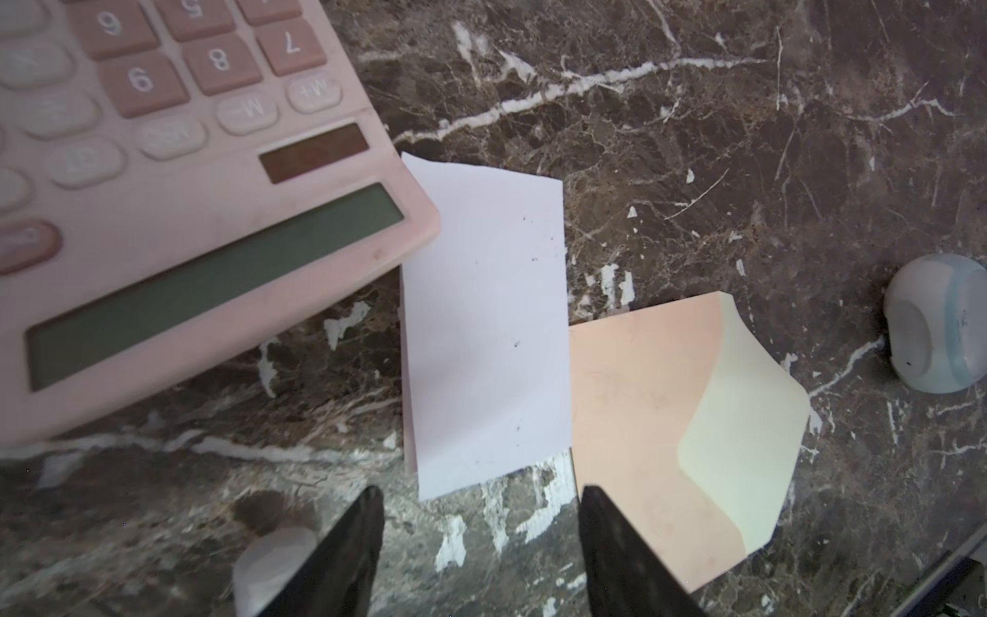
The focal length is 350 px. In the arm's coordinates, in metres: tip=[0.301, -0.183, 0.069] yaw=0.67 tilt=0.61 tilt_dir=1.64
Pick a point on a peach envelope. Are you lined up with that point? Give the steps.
Peach envelope: at (630, 406)
Going straight down, the gripper lands at: (436, 450)
Offset right in the image ≈ 0.113 m
Offset up in the image ≈ 0.002 m
Image right, in the arm's axes = (cos(yaw), sin(yaw)) = (cos(0.67), sin(0.67)) = (0.784, 0.621)
Image up, in the arm's axes = (-sin(yaw), cos(yaw)) = (-0.621, 0.784)
Move = offset right · image right + offset up · image up = 0.113 · (0.784, 0.621) + 0.002 · (-0.621, 0.784) = (0.087, 0.072) m
Goal = tip + move = (0.301, -0.183) + (0.087, 0.072) = (0.388, -0.111) m
Length of the move = √(0.087² + 0.072²) = 0.113 m
Lined up (within 0.02 m)? 0.113 ≥ 0.02, so no
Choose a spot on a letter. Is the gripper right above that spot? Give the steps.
Letter: at (486, 330)
Going straight down, the gripper lands at: (436, 450)
Offset right in the image ≈ 0.026 m
Offset up in the image ≈ 0.044 m
Image right, in the arm's axes = (cos(yaw), sin(yaw)) = (cos(0.67), sin(0.67)) = (0.784, 0.621)
Image up, in the arm's axes = (-sin(yaw), cos(yaw)) = (-0.621, 0.784)
Move = offset right · image right + offset up · image up = 0.026 · (0.784, 0.621) + 0.044 · (-0.621, 0.784) = (-0.007, 0.051) m
Goal = tip + move = (0.301, -0.183) + (-0.007, 0.051) = (0.294, -0.132) m
Length of the move = √((-0.007)² + 0.051²) = 0.051 m
Lined up (within 0.02 m)? 0.051 ≥ 0.02, so no
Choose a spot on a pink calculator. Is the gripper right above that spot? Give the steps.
Pink calculator: at (186, 186)
Going straight down, the gripper lands at: (436, 450)
Offset right in the image ≈ -0.076 m
Offset up in the image ≈ 0.084 m
Image right, in the arm's axes = (cos(yaw), sin(yaw)) = (cos(0.67), sin(0.67)) = (0.784, 0.621)
Image up, in the arm's axes = (-sin(yaw), cos(yaw)) = (-0.621, 0.784)
Move = offset right · image right + offset up · image up = -0.076 · (0.784, 0.621) + 0.084 · (-0.621, 0.784) = (-0.112, 0.019) m
Goal = tip + move = (0.301, -0.183) + (-0.112, 0.019) = (0.189, -0.164) m
Length of the move = √((-0.112)² + 0.019²) = 0.114 m
Lined up (within 0.02 m)? 0.114 ≥ 0.02, so no
